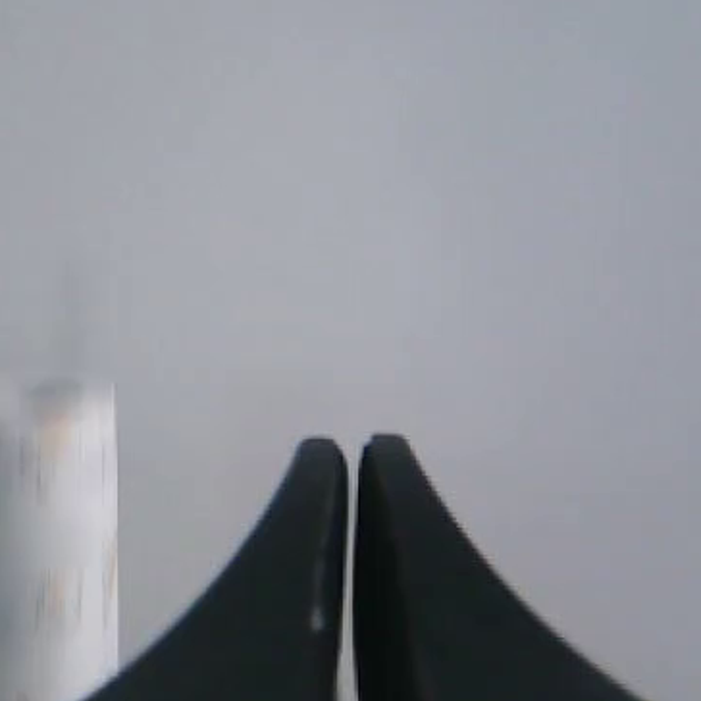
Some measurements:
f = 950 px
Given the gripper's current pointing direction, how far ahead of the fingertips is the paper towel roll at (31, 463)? 28 cm
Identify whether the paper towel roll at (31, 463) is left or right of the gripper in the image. Left
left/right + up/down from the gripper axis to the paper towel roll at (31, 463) Left: 15 cm / down: 17 cm
